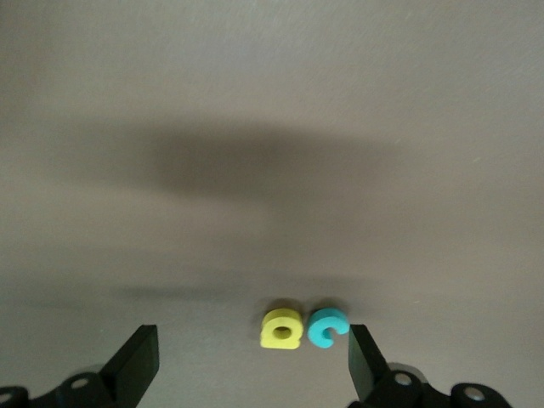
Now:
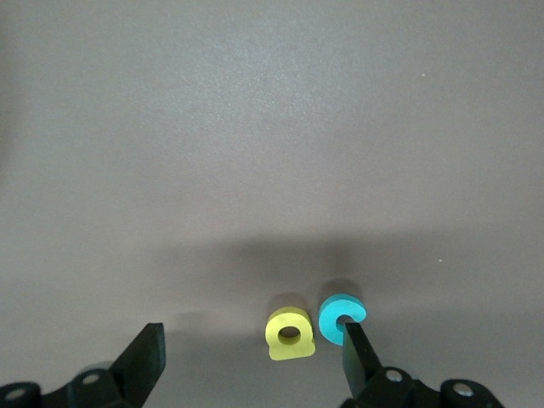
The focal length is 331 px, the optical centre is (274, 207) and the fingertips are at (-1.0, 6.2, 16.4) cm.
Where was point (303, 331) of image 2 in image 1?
[295, 331]
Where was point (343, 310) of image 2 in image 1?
[330, 324]
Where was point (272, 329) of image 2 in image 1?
[266, 326]
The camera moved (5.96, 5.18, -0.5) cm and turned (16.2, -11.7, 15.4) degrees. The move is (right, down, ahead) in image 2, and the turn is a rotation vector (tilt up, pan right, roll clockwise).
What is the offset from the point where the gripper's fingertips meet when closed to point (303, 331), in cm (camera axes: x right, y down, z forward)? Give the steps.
Match in image 1: (295, 331)
Lens distortion: small
With the camera's turn undone = (295, 331) rotated by (-16.2, 11.7, -15.4) degrees = (429, 440)
Shift in x = 429 - 303 = 126 px
Pixels from centre = 429 - 274 = 155 px
Depth = (focal length × move right - pixels from centre × move ahead) / shift = (331 × 5.96 - 155 × (-0.5)) / 126 = (1972.76 - (-77.5)) / 126 = 2050.26 / 126 = 16.3 cm
Right of the camera = (x - centre x) × depth / focal length = (303 - 274) × 16.3 / 331 = 1.4 cm
Down from the camera = (y - centre y) × depth / focal length = (331 - 207) × 16.3 / 331 = 6.1 cm
From the fingertips = (right, down, depth) - fingertips = (1.4, 6.1, 16.3) - (-1.0, 6.2, 16.4) = (2.4, -0.1, -0.1) cm
Between the fingers? maybe
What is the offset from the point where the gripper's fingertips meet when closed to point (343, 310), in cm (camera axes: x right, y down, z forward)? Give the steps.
Match in image 1: (330, 324)
Lens distortion: small
With the camera's turn undone = (330, 324) rotated by (-16.2, 11.7, -15.4) degrees = (470, 422)
Shift in x = 470 - 343 = 127 px
Pixels from centre = 470 - 274 = 196 px
Depth = (focal length × move right - pixels from centre × move ahead) / shift = (331 × 5.96 - 196 × (-0.5)) / 127 = (1972.76 - (-98)) / 127 = 2070.76 / 127 = 16.3 cm
Right of the camera = (x - centre x) × depth / focal length = (343 - 274) × 16.3 / 331 = 3.4 cm
Down from the camera = (y - centre y) × depth / focal length = (310 - 207) × 16.3 / 331 = 5.1 cm
From the fingertips = (right, down, depth) - fingertips = (3.4, 5.1, 16.3) - (-1.0, 6.2, 16.4) = (4.4, -1.1, -0.1) cm
Between the fingers? maybe
